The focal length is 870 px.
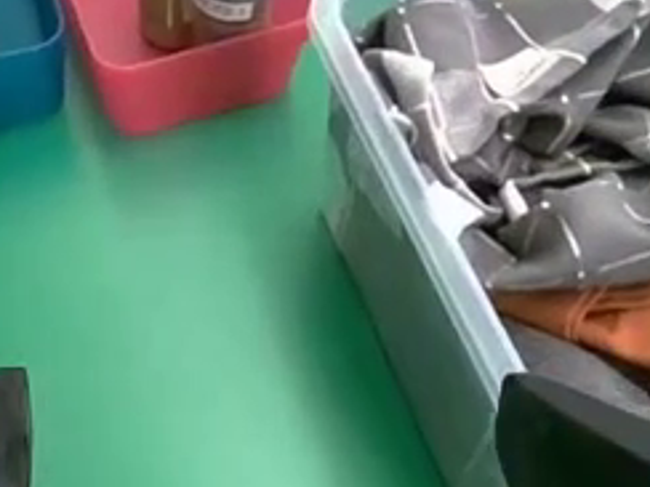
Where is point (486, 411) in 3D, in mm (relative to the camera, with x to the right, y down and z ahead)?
(59, 63, 336)

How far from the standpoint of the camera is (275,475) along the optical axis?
40.9 centimetres

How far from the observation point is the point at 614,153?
1.170 ft

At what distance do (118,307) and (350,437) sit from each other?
13.5 centimetres

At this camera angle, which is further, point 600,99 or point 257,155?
point 257,155

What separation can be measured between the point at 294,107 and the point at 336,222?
0.100 metres

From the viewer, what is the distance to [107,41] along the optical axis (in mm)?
530

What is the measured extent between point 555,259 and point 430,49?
10.3cm

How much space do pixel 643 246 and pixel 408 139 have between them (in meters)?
0.089

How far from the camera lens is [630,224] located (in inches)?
12.61

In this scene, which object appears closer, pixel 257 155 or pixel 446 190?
pixel 446 190

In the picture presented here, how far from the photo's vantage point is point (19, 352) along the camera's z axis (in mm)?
421

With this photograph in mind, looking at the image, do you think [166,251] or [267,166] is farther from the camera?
[267,166]

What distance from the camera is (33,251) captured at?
0.452m

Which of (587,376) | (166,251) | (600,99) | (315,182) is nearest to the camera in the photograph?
(587,376)

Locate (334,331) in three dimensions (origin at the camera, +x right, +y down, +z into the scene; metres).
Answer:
(0.003, 0.046, 0.453)

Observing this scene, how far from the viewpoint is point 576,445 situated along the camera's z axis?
94 millimetres

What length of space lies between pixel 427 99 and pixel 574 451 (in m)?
0.255

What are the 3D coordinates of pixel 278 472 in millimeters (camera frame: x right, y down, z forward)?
(-23, 109, 410)

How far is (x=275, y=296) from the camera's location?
1.506 feet

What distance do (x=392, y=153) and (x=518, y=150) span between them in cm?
6.0

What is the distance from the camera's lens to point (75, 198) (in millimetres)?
474

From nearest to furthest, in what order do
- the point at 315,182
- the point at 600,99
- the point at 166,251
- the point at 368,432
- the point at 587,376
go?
the point at 587,376 < the point at 600,99 < the point at 368,432 < the point at 166,251 < the point at 315,182
